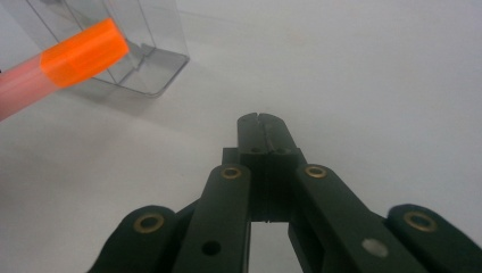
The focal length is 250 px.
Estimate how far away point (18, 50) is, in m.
0.260
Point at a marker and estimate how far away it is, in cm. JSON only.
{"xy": [82, 55], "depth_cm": 11.8}
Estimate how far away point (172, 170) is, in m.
0.168
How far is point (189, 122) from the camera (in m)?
0.191
